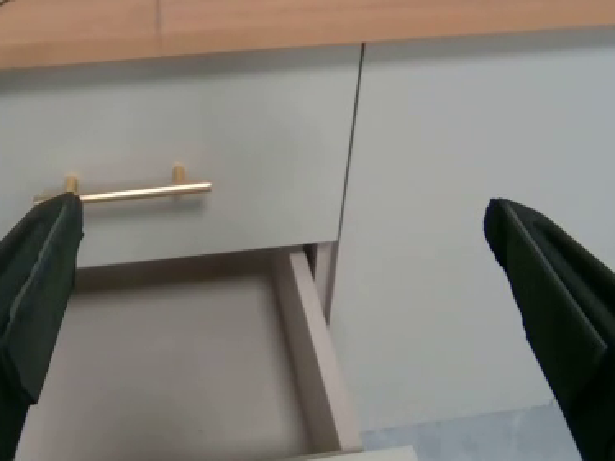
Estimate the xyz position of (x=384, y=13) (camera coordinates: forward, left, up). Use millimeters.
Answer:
(342, -46, 134)

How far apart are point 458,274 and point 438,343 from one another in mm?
110

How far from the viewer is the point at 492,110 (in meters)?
0.410

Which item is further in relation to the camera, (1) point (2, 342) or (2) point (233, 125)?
(2) point (233, 125)

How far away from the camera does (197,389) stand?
50.9 cm

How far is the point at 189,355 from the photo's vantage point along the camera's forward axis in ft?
1.749

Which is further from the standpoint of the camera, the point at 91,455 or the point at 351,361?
the point at 351,361

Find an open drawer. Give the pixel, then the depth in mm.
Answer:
[169,374], 516 mm

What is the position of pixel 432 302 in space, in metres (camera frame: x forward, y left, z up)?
(0.553, -0.118, -0.071)

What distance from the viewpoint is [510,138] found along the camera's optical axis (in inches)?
17.02

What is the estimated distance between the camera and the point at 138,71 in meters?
0.330

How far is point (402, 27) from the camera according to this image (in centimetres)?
34.2

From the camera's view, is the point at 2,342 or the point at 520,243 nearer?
the point at 2,342

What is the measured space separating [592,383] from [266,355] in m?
0.465

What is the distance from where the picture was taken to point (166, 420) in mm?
486

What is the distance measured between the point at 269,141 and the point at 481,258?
0.247 metres

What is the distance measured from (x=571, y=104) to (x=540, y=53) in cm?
5.9

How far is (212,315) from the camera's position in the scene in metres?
0.565
